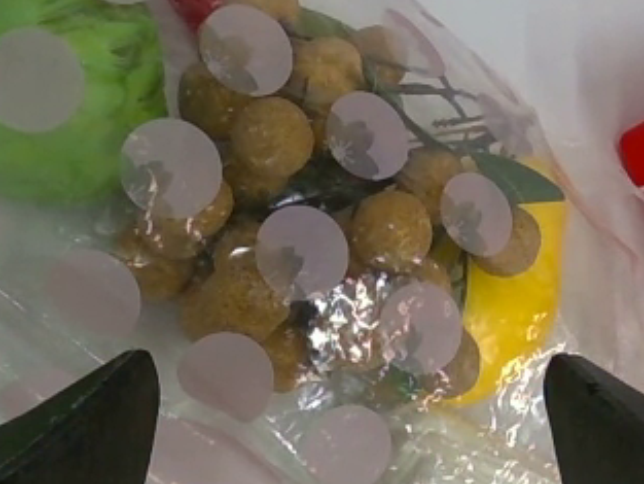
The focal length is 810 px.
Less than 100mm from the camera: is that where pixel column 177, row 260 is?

No.

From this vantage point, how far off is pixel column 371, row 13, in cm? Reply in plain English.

In this image, the depth of pixel column 371, row 13 is roughly 36.0cm.

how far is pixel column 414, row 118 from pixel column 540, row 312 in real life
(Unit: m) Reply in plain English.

A string stretched from pixel column 540, row 312 to pixel column 414, row 118 would measure 0.093m.

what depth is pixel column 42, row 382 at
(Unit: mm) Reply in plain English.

From the viewpoint of this photo, pixel column 42, row 382 is 253mm away.

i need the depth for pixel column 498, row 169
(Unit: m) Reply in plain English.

The camera sees pixel column 498, row 169 at a depth of 0.253m.

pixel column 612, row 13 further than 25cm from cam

Yes.

